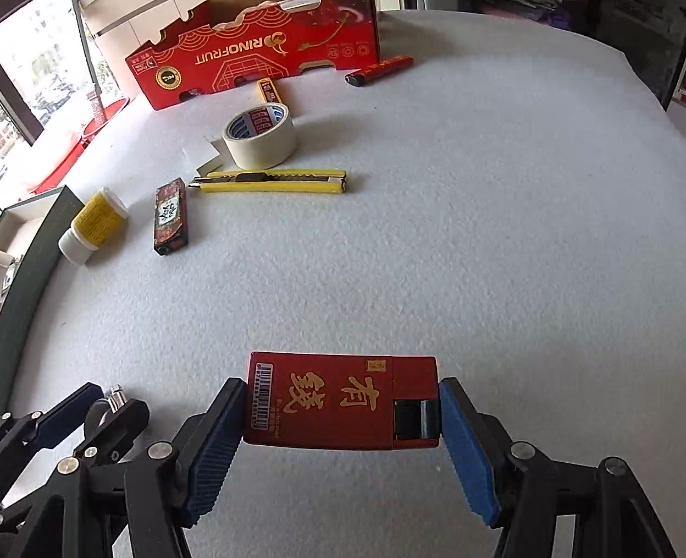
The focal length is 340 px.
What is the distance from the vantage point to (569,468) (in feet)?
0.215

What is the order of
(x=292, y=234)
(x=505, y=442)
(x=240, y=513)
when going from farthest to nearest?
1. (x=292, y=234)
2. (x=240, y=513)
3. (x=505, y=442)

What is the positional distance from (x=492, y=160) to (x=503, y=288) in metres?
0.101

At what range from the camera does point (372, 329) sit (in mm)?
163

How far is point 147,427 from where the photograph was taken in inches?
5.99

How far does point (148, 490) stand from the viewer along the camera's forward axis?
0.055m

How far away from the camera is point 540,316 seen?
15.2cm

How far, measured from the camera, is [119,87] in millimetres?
1276

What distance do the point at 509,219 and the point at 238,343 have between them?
0.559ft

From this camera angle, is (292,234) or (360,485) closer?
(360,485)

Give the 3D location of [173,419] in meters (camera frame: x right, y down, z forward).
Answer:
(-0.090, 0.074, 0.153)

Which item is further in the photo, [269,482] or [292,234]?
[292,234]

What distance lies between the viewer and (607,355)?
0.134 metres

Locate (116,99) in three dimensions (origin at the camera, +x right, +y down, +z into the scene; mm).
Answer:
(-1104, -895, 1219)

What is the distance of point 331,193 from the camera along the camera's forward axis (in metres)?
0.213

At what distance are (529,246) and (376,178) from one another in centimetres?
10.6

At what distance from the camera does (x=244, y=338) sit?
17.1cm

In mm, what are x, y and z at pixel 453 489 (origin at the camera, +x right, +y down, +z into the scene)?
(48, 90, 120)

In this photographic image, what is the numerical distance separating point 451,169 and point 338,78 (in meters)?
0.176

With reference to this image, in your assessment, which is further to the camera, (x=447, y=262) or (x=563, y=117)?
(x=563, y=117)

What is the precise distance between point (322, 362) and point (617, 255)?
0.189m

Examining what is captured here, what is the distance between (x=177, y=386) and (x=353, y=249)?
0.125m

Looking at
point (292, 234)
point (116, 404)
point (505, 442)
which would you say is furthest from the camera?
point (292, 234)
